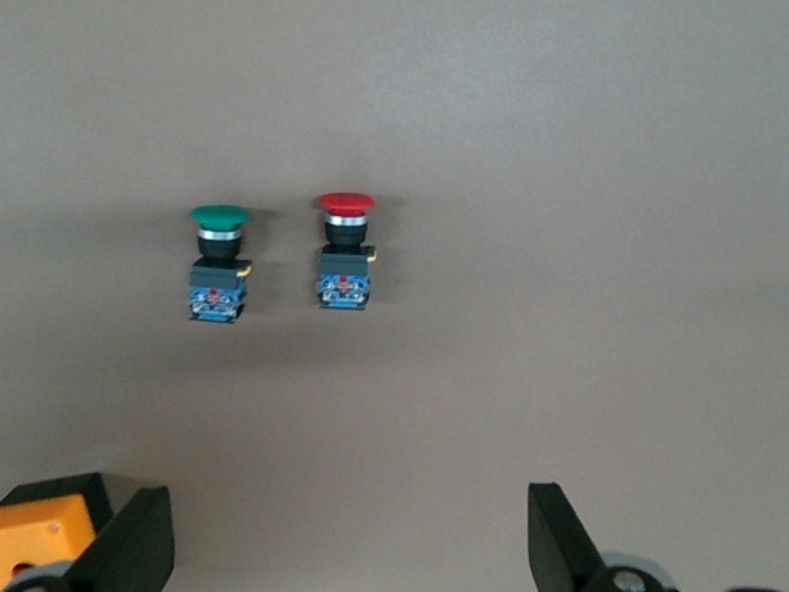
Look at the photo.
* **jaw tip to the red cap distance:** 269 mm
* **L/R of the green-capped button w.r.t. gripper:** left
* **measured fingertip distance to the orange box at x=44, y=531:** 365 mm
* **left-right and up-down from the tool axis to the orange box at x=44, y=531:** left: 229 mm / down: 149 mm
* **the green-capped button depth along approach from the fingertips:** 255 mm
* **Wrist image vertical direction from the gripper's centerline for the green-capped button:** up
